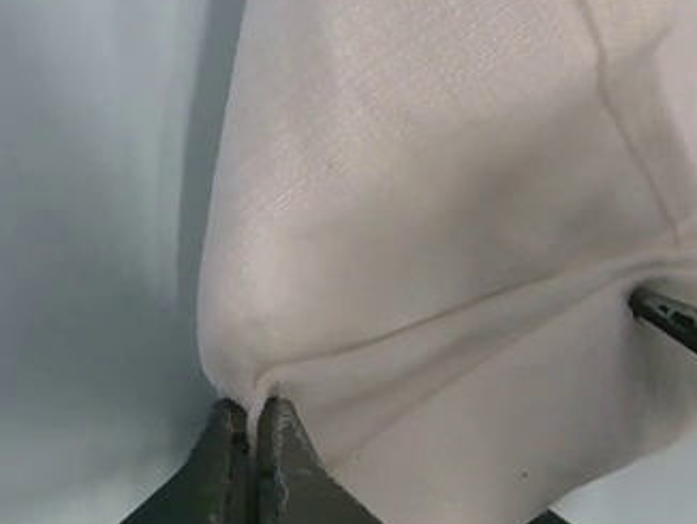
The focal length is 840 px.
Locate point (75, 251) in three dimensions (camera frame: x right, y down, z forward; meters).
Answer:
(-0.039, -0.002, 0.116)

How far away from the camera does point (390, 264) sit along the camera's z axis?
0.149 metres

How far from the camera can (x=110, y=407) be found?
12.8 centimetres

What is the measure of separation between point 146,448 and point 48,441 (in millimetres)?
18

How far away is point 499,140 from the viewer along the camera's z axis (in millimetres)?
153

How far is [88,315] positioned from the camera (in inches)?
4.75

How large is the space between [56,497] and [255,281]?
48 millimetres

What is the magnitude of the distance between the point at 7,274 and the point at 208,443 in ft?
0.121

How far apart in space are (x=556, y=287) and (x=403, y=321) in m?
0.042

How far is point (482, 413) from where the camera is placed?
168 mm

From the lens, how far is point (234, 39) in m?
0.119

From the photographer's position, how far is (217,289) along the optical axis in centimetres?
12.9

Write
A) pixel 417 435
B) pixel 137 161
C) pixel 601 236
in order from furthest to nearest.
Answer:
pixel 601 236 > pixel 417 435 > pixel 137 161

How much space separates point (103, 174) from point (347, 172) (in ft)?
0.129

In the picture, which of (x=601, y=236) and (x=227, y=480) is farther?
(x=601, y=236)

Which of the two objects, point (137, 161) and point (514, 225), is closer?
point (137, 161)

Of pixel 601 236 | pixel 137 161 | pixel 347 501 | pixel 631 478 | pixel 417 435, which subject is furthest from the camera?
pixel 631 478

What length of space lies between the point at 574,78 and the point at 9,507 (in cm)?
12.3

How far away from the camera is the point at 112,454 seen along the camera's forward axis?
0.132 meters

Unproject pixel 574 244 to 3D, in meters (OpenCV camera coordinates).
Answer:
(0.047, -0.004, 0.180)

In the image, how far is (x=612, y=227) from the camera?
0.185 metres

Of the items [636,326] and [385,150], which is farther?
[636,326]

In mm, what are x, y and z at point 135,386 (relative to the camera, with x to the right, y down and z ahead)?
(-35, 20, 130)
